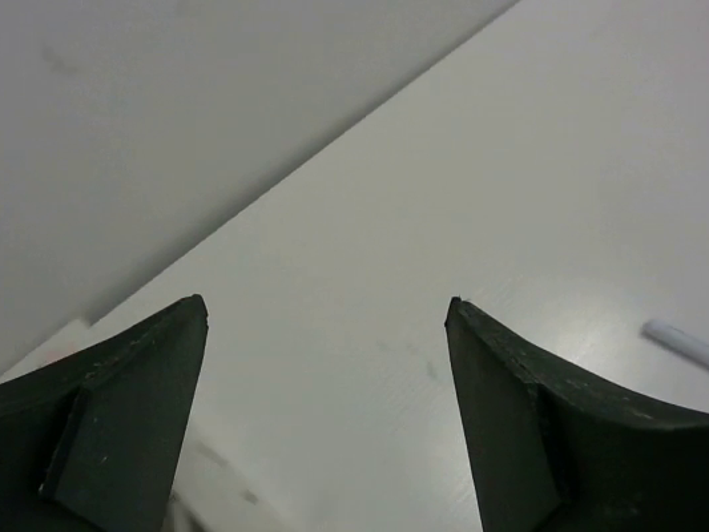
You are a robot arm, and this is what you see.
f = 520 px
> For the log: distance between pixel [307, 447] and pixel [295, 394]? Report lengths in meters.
About 0.039 m.
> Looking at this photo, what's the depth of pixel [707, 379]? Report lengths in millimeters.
Close to 380 mm.
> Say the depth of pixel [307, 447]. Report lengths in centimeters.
Pixel [307, 447] sits about 36.8 cm away.
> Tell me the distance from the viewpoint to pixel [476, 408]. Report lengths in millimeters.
About 119 mm.
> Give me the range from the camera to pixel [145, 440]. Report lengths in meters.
About 0.108 m.
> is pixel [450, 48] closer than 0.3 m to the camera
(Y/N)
N.
